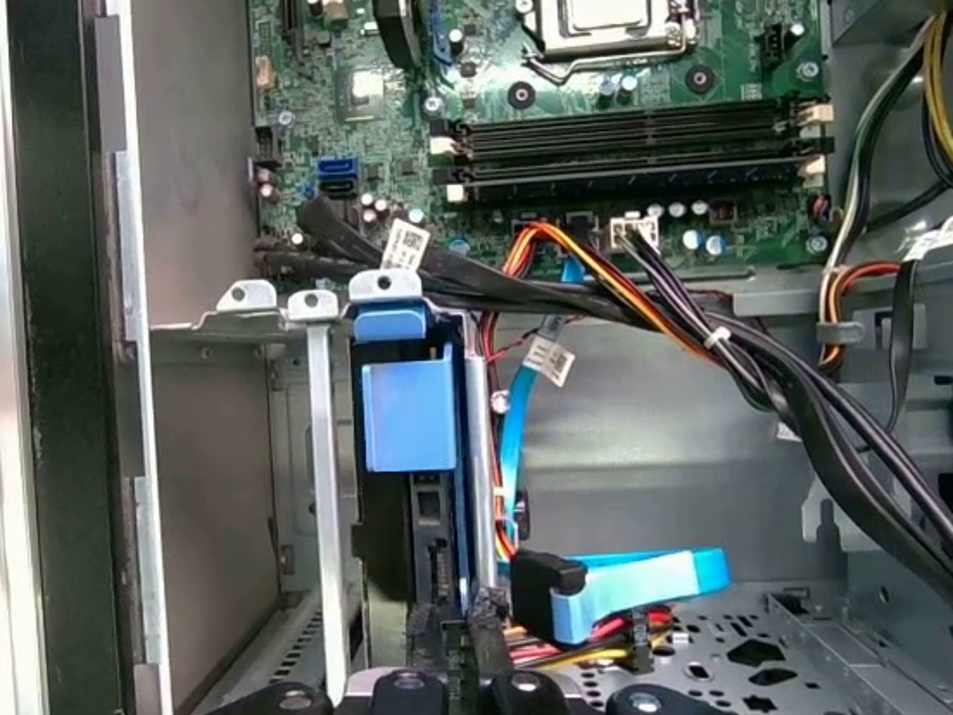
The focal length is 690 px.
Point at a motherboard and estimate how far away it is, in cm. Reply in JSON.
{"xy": [465, 92], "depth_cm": 29.7}
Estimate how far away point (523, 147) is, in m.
0.29
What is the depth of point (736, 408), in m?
0.30
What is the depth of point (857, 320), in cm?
25.8
